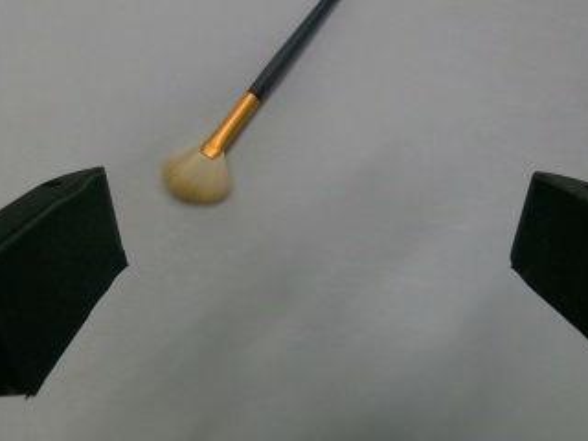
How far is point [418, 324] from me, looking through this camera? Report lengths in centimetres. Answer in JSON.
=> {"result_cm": 15.2}
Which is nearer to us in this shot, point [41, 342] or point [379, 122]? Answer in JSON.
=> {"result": "point [41, 342]"}
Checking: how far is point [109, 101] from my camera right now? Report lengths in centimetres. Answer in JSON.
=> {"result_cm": 18.4}
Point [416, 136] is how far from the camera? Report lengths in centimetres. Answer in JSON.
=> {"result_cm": 17.8}
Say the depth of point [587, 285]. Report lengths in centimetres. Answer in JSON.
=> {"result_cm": 7.4}
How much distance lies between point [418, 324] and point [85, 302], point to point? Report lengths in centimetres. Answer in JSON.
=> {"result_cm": 11.8}
